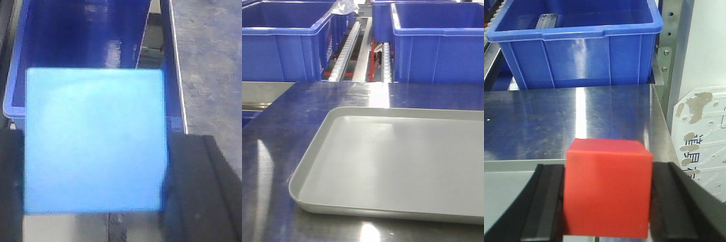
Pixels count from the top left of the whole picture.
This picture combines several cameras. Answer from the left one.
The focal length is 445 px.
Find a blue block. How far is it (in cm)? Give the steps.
Pixel: (96, 141)
Edge pixels: (24, 141), (167, 141)
Size in the image = 167 - 24 = 143 px
Actual size ≈ 3.5 cm
Distance from the camera = focal length * actual size / size in the image = 445 * 3.5 / 143 = 10.9 cm
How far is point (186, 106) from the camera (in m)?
0.344
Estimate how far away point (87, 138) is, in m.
0.107
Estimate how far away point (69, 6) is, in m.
1.195
